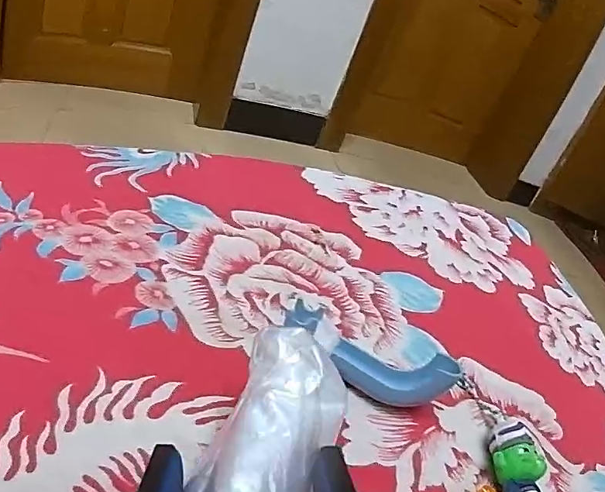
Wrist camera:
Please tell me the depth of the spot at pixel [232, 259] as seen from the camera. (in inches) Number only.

8.9

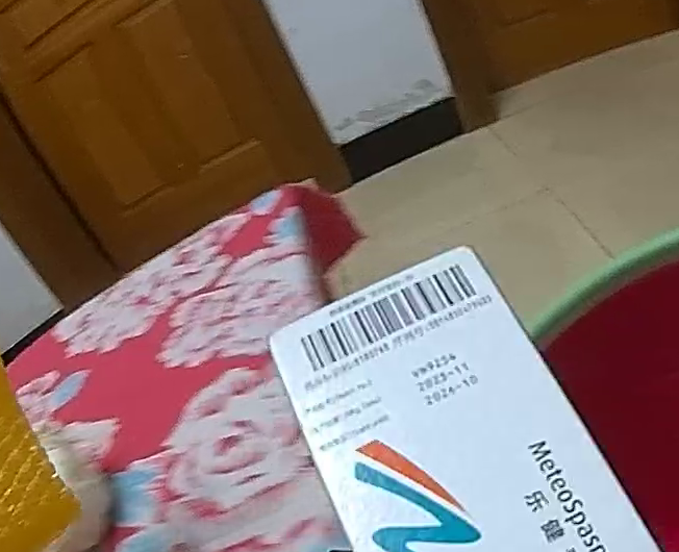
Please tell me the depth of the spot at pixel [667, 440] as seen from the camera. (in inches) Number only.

12.7

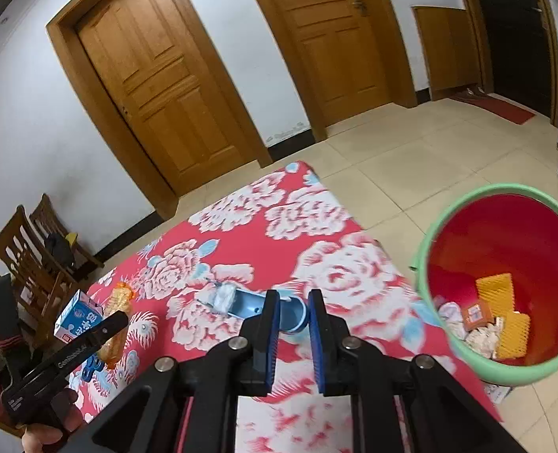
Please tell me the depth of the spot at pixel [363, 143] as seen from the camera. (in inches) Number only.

58.3

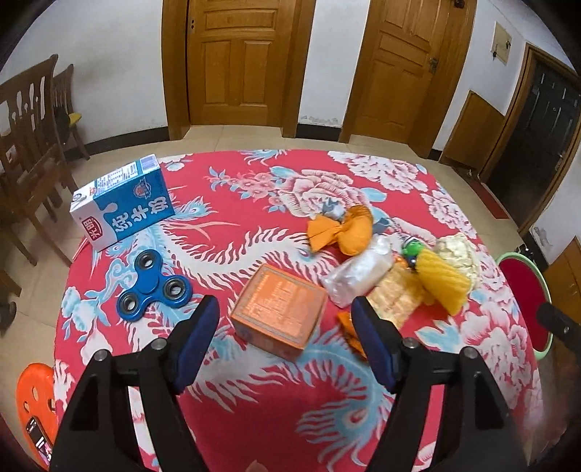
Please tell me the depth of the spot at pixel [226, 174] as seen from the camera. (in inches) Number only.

11.2

